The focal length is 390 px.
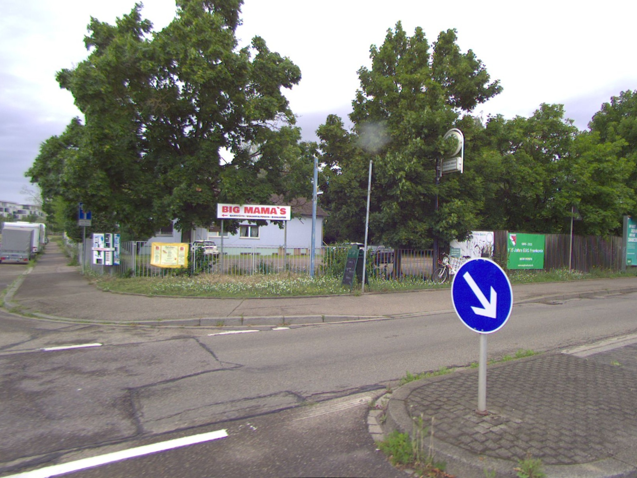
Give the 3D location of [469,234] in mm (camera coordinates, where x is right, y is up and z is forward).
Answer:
(6085, 168, 15549)

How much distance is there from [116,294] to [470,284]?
8834mm

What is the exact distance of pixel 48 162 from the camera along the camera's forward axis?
1272cm

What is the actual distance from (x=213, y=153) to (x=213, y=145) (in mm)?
292

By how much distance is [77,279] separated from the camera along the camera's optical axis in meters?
12.7

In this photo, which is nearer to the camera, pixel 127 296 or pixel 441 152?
pixel 127 296

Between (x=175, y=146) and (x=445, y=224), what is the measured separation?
10.1 meters

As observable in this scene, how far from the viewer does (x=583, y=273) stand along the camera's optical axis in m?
17.2

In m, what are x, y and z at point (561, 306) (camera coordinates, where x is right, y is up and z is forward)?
(6.02, -1.61, 9.49)

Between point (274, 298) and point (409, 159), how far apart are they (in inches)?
259

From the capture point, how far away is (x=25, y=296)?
932 cm

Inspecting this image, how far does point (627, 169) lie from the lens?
21461 mm

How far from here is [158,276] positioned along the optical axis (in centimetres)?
1240

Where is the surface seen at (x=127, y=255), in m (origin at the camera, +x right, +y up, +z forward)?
(-6.47, -0.56, 13.49)

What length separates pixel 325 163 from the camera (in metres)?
17.4

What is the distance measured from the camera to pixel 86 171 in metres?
12.3

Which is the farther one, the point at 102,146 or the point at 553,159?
the point at 553,159

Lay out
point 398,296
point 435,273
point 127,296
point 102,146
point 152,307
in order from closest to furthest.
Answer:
point 152,307, point 127,296, point 398,296, point 102,146, point 435,273

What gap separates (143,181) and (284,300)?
273 inches

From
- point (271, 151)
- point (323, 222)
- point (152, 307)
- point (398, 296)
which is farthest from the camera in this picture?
point (323, 222)

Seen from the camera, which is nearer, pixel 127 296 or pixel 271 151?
pixel 127 296

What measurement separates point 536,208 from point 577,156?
8.97ft

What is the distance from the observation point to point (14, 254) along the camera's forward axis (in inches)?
913
